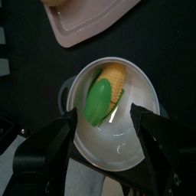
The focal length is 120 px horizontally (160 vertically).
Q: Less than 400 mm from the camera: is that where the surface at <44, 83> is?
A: Yes.
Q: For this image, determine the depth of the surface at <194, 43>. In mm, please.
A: 154
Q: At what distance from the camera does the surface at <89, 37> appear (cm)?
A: 18.0
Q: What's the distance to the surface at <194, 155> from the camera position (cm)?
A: 7.0
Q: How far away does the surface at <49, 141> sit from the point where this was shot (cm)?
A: 8.0
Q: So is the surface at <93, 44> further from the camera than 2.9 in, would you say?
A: Yes.
